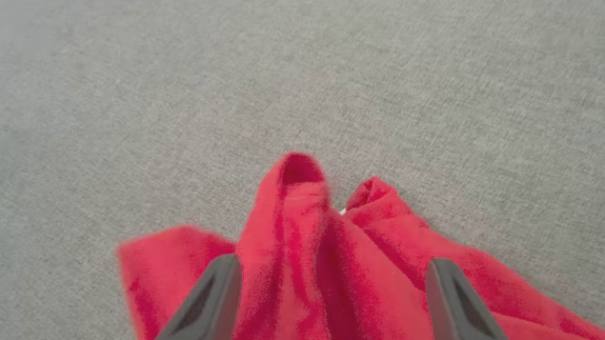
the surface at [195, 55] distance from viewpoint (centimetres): 29.4
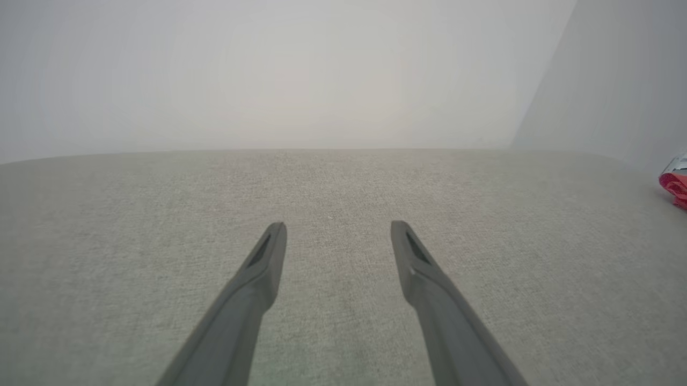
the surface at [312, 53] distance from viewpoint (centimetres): 45.7
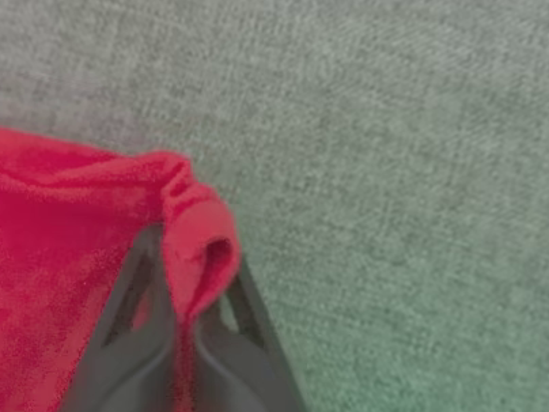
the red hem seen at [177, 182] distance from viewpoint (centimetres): 10.1
